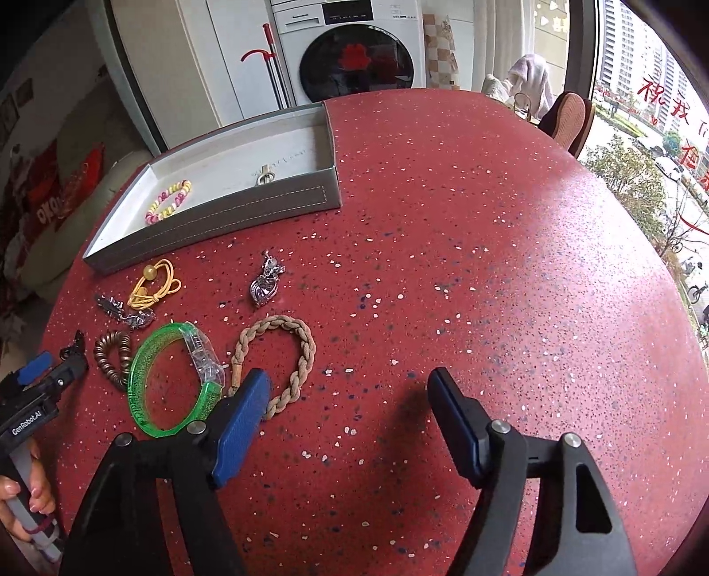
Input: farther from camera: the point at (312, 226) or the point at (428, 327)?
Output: the point at (312, 226)
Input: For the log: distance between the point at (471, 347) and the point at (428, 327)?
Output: 2.6 cm
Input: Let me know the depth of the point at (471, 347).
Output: 13.3 cm
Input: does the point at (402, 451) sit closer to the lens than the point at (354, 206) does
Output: yes
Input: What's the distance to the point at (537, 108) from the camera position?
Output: 50.6 cm
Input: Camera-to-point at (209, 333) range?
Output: 16.0 cm
